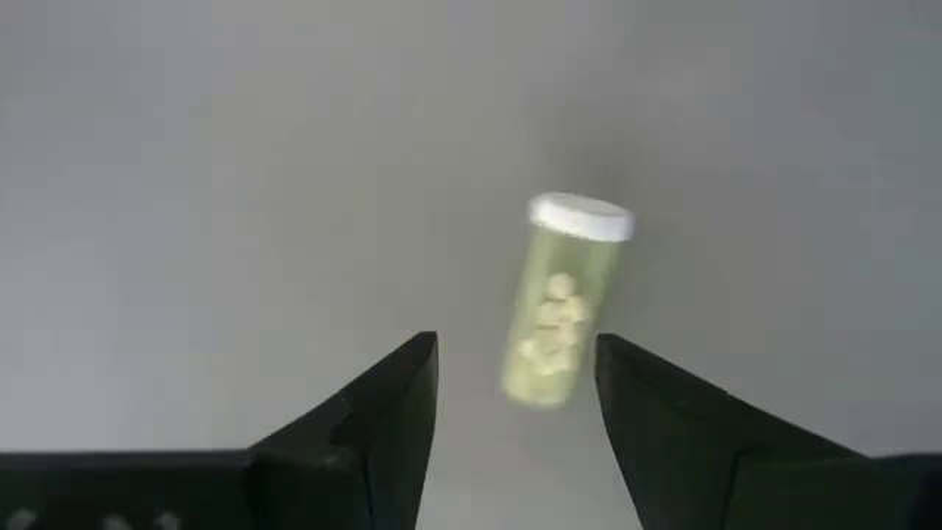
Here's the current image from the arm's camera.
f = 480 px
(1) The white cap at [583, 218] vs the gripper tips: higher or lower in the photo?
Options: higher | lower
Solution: higher
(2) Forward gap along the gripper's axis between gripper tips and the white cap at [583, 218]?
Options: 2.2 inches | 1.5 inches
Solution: 1.5 inches
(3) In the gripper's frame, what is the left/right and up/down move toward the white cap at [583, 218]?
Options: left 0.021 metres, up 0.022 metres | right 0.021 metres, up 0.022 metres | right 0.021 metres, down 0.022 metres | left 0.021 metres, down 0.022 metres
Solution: right 0.021 metres, up 0.022 metres
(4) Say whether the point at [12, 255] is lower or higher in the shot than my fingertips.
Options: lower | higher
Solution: higher
